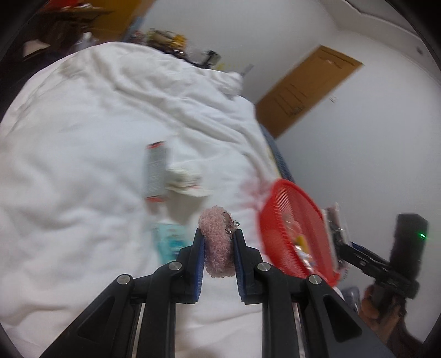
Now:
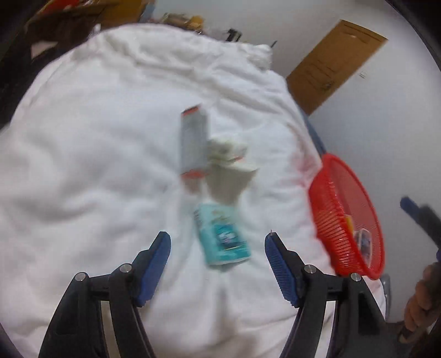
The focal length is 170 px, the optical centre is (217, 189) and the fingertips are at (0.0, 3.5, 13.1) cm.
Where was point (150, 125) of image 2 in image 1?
[122, 156]
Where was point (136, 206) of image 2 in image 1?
[109, 223]
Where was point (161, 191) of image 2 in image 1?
[129, 212]
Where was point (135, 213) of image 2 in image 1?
[109, 227]
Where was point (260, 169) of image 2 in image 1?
[211, 195]
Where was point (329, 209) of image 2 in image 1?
[276, 229]
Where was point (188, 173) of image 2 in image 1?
[150, 198]
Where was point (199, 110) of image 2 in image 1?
[162, 144]
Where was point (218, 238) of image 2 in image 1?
[171, 250]
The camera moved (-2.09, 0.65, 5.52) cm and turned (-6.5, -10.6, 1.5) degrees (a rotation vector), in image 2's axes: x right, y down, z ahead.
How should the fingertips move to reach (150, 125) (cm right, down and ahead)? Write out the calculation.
In image 1: (122, 156)
Lens distortion: too large to triangulate
Depth ≈ 17.5 cm
Right of the camera ≈ -7.8 cm
Down from the camera ≈ -7.3 cm
From the fingertips = (right, down, depth) - fingertips = (-7.8, -7.3, 17.5) - (0.0, 3.5, 13.1) = (-7.8, -10.8, 4.4) cm
Would closing now pinch that exact spot? no
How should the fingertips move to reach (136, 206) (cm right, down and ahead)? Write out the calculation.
In image 1: (109, 223)
Lens distortion: too large to triangulate
Depth ≈ 14.0 cm
Right of the camera ≈ -7.4 cm
Down from the camera ≈ 1.6 cm
From the fingertips = (right, down, depth) - fingertips = (-7.4, 1.6, 14.0) - (0.0, 3.5, 13.1) = (-7.4, -1.9, 0.9) cm
Would closing now pinch that exact spot? no
